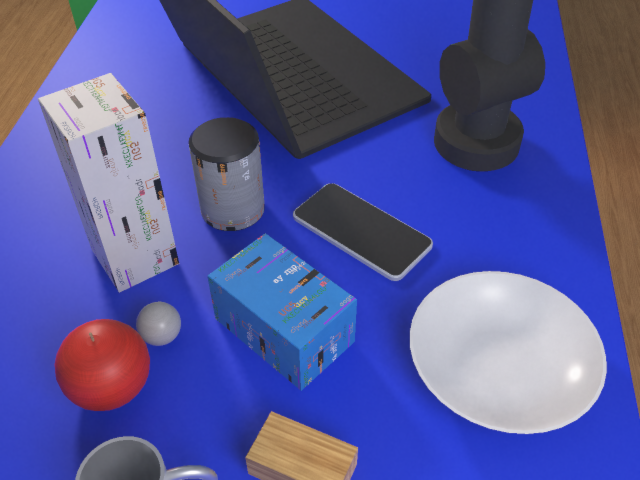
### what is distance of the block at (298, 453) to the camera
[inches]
23.3 inches

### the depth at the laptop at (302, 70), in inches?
39.4 inches

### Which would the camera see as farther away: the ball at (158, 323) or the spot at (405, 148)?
the spot at (405, 148)

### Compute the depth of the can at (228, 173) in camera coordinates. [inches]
29.2 inches

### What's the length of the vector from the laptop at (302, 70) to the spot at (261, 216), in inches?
11.1 inches

